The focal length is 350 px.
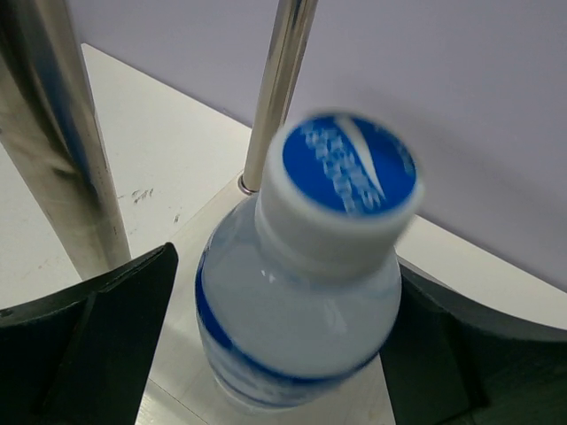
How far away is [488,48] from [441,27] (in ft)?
0.139

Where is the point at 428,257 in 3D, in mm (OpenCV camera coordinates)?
(173, 50, 410)

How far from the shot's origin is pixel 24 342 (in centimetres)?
6.4

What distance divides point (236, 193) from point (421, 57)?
23.0cm

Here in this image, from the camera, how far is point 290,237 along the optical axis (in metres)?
0.078

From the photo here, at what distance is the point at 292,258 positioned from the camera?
82mm

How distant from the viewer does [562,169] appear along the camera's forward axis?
32.7 centimetres

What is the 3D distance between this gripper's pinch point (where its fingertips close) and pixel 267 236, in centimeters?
6.6

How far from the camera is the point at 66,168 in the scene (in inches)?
4.31

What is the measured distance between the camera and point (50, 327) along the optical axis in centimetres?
7.1

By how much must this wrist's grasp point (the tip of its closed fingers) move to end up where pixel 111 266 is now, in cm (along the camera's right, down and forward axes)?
(-7.7, 0.7, 1.9)

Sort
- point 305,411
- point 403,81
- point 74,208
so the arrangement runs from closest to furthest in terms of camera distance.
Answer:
point 74,208
point 305,411
point 403,81

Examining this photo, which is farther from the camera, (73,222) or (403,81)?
(403,81)

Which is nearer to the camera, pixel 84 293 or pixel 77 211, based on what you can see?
pixel 84 293

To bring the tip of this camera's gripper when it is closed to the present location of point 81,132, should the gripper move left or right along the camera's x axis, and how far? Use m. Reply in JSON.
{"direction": "left", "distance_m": 0.056}

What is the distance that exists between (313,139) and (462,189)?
367 mm

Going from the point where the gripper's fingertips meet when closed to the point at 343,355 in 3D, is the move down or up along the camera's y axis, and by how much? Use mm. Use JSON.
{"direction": "down", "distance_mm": 21}

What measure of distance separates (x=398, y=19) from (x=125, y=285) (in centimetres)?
31.4

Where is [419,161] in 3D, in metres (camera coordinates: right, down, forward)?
(0.154, -0.060, 0.389)

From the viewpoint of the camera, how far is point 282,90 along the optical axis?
240 millimetres

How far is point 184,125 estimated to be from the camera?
1.485 feet

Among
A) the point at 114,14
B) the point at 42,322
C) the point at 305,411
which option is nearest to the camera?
the point at 42,322

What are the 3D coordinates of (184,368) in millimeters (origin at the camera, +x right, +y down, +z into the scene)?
(-64, 100, 225)

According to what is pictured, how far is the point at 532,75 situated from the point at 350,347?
31.0 centimetres

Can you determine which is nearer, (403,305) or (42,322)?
(42,322)

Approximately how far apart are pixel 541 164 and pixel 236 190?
311 millimetres

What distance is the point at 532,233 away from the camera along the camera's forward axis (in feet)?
1.273
